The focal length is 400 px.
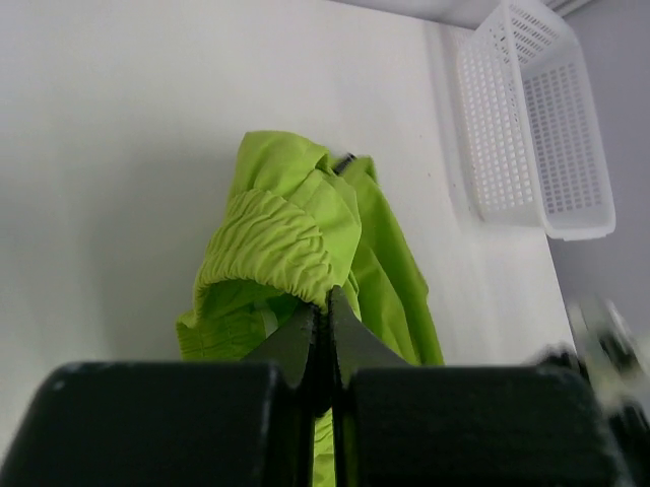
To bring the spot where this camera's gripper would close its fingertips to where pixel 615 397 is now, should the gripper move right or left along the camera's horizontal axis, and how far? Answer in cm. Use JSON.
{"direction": "right", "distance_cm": 20.2}

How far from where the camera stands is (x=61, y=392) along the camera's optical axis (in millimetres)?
33

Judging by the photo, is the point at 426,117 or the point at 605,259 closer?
the point at 426,117

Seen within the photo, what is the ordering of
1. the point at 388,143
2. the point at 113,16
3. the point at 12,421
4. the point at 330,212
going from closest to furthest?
the point at 330,212 → the point at 12,421 → the point at 113,16 → the point at 388,143

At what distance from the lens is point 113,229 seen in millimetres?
291

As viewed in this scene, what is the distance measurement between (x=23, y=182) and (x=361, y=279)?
27.1 cm

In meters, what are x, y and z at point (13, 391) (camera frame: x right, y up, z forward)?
(-0.197, -0.095, 0.242)

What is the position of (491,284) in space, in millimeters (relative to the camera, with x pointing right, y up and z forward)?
(236, -66, 579)

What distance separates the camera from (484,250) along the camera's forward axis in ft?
1.914

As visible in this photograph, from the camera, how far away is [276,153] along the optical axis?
0.169m

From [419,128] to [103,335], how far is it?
17.10 inches

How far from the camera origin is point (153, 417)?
0.032 metres

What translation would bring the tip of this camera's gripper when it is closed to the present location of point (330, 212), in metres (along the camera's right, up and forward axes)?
(0.002, 0.029, 0.012)

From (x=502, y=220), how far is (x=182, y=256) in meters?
0.441

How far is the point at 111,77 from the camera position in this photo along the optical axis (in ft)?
1.004

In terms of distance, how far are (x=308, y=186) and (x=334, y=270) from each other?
0.041 metres

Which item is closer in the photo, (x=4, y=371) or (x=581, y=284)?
(x=4, y=371)

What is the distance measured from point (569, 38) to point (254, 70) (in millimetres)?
570

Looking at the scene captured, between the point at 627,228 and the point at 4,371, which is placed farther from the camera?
the point at 627,228

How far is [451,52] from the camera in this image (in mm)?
605

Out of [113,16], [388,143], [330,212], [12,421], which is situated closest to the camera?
[330,212]

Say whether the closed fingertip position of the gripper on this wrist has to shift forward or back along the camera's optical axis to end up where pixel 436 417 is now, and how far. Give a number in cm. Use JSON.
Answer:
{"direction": "back", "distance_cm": 11.7}

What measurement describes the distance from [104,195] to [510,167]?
1.568 ft

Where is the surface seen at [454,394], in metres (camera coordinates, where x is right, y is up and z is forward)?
(0.011, -0.013, 0.033)

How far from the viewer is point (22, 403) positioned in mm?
244

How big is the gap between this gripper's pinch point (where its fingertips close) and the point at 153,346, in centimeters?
20.4

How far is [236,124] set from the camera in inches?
14.37
